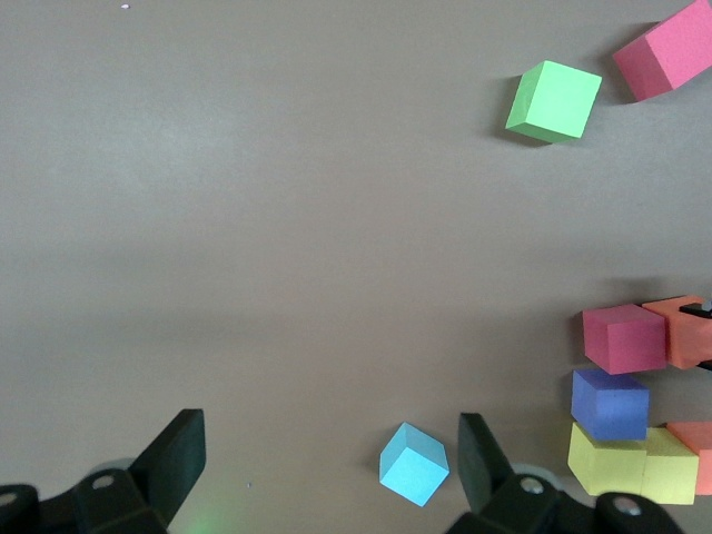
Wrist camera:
- The light blue block @ (414, 462) — how wide is it in reality? Roughly is fine.
- From the image, the width of the light blue block @ (414, 462) is estimated at 8 cm.
- The green block @ (557, 94) — how wide is it in reality? Roughly is fine.
- From the image, the width of the green block @ (557, 94) is estimated at 8 cm.
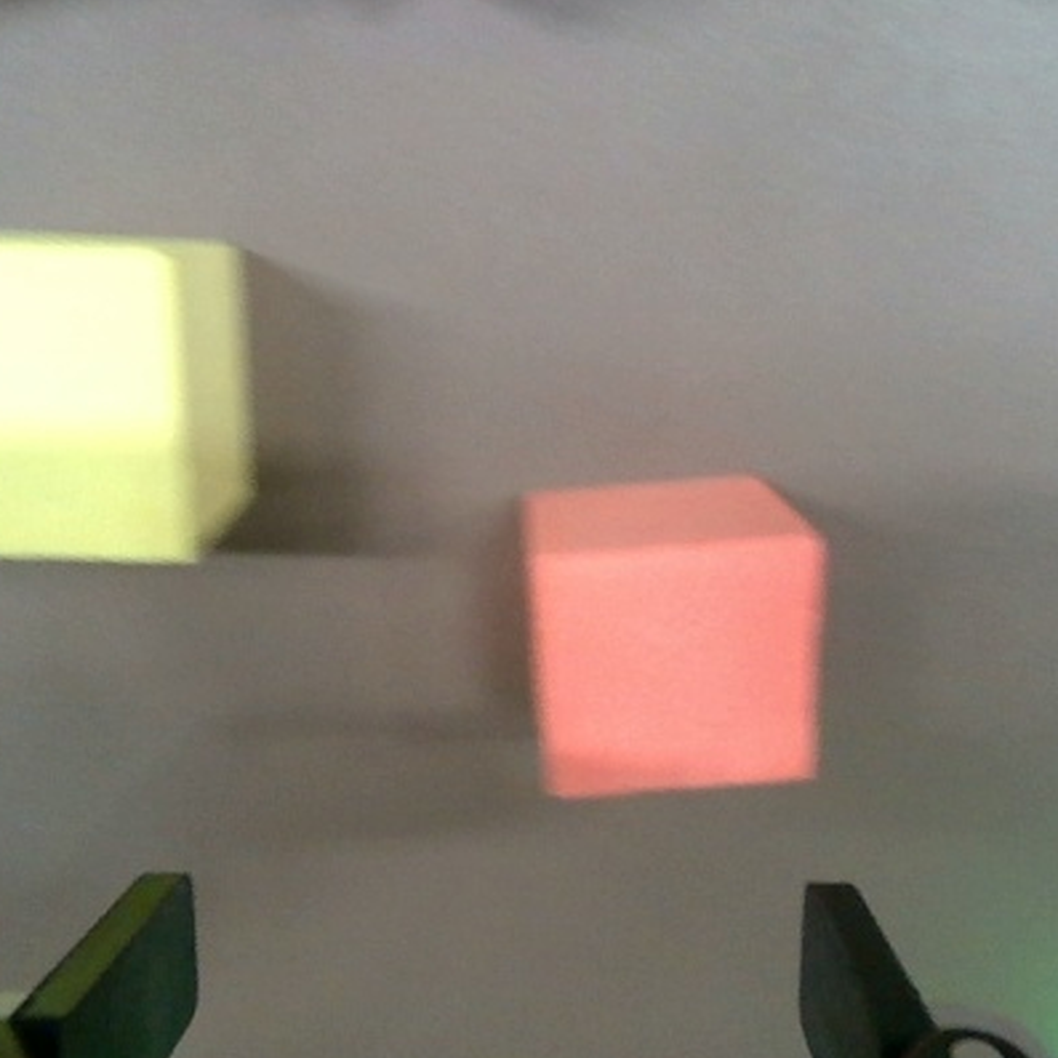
- The pink block @ (672, 592) — how wide is it in reality? Roughly is fine.
- From the image, the width of the pink block @ (672, 592) is estimated at 6 cm.
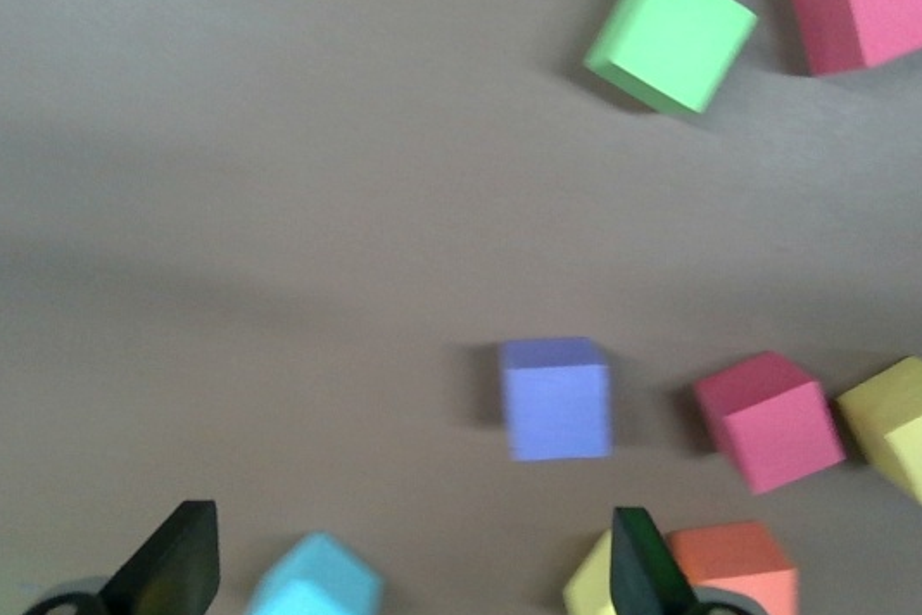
- The purple block @ (553, 375) — how wide is it in reality? Roughly is fine.
- From the image, the width of the purple block @ (553, 375) is estimated at 6 cm.
